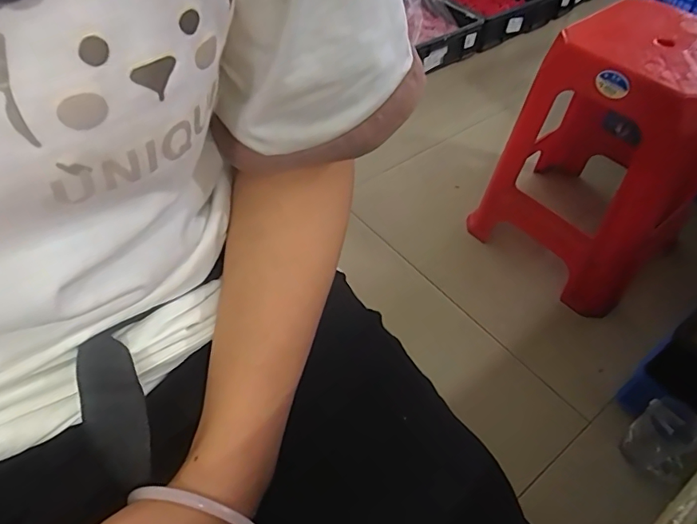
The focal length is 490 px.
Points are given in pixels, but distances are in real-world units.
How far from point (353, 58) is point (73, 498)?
240mm

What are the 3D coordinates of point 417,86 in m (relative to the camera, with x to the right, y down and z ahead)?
(0.039, -0.096, 0.274)

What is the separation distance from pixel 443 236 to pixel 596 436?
61.1 centimetres

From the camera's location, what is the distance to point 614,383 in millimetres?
957

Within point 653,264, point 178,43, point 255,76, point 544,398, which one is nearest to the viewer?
point 178,43

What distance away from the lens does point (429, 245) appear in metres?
1.28

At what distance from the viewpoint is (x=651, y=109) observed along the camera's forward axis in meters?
0.79

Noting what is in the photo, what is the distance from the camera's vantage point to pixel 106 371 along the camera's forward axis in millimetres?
224

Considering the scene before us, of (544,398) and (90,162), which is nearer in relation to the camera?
(90,162)

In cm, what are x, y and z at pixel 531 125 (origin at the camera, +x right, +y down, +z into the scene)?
(38.5, -28.6, 102.8)

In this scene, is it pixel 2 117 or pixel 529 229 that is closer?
pixel 2 117

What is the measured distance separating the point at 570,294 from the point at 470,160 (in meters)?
0.62

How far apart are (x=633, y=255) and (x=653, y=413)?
56.1cm

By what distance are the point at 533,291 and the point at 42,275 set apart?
3.537 feet

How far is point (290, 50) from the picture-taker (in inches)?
8.21

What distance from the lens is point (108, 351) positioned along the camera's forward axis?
0.760 ft

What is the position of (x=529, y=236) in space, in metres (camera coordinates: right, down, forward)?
(0.425, -0.060, 1.132)

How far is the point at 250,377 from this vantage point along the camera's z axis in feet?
0.79

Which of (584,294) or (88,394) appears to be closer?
(88,394)

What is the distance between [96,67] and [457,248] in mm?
1170

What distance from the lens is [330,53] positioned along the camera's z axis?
0.22 meters

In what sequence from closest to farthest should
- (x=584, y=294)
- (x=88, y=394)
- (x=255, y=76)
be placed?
1. (x=88, y=394)
2. (x=255, y=76)
3. (x=584, y=294)

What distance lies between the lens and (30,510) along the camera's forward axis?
8.88 inches
